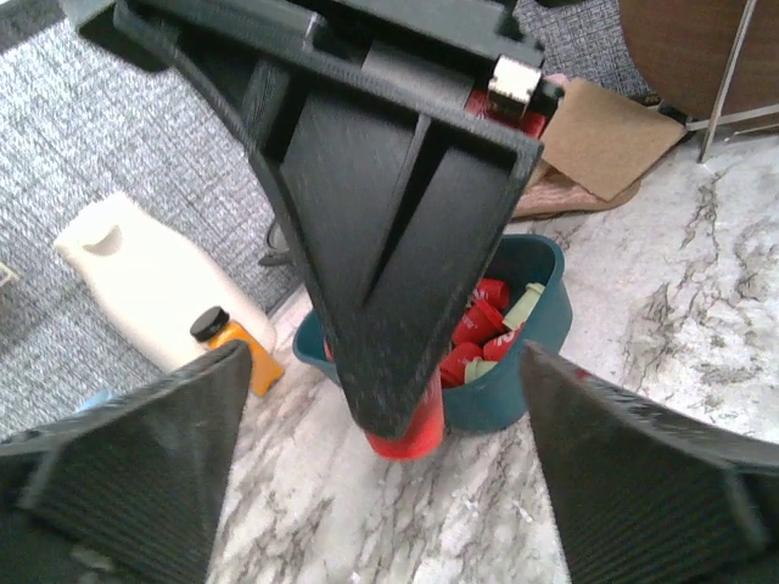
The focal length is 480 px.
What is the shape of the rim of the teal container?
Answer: The rim of the teal container is rounded.
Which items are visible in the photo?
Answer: The photo shows a black gripper, a teal container holding small red and pale green items, a white container, a small orange bottle with a dark cap, and a piece of brown cardboard.
how far to the white jug @ (146, 286) from the fingertips
[cm] Round it.
Answer: ~44 centimeters
teleop check: sideways distance from claw to the spot @ (485, 326)? [cm] Round it.
Answer: 9 centimeters to the right
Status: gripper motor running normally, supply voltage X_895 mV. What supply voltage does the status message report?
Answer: The reported supply voltage is X_895 mV.
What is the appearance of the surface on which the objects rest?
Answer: The surface is pale with grey, marble-like veining.
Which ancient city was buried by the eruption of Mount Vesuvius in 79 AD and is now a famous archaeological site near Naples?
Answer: Pompeii
Are my finger tips less than 30 centimeters off from the storage basket @ (497, 396)? Write 1 for yes and 0 for no.
Answer: 1
